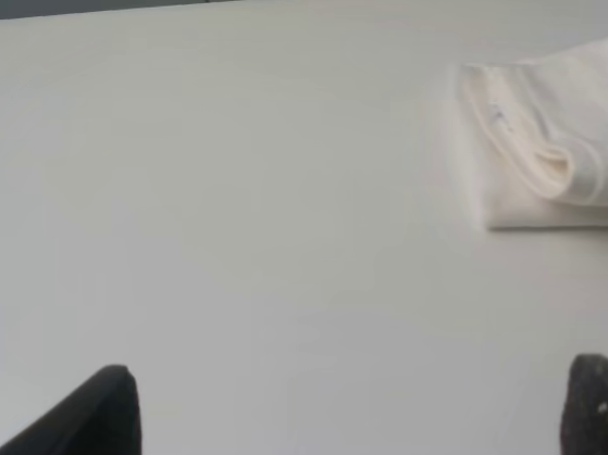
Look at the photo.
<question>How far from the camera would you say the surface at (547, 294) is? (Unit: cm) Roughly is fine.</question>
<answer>~43 cm</answer>
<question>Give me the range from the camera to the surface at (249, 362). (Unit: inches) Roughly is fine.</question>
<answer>~16 in</answer>
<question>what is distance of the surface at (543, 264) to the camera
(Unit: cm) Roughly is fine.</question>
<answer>~44 cm</answer>
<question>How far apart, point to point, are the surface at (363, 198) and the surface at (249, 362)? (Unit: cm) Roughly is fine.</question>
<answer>~15 cm</answer>
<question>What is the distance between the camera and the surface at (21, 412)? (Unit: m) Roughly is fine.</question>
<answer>~0.39 m</answer>
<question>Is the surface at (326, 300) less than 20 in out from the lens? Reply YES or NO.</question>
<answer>YES</answer>
